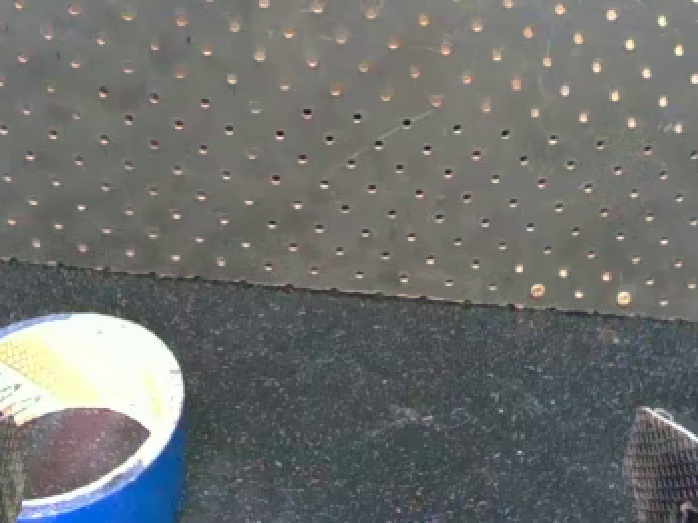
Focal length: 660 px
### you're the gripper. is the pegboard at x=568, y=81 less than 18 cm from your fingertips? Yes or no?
No

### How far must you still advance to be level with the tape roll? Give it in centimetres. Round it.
About 14 cm

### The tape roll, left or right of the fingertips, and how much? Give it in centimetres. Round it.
Left 11 cm

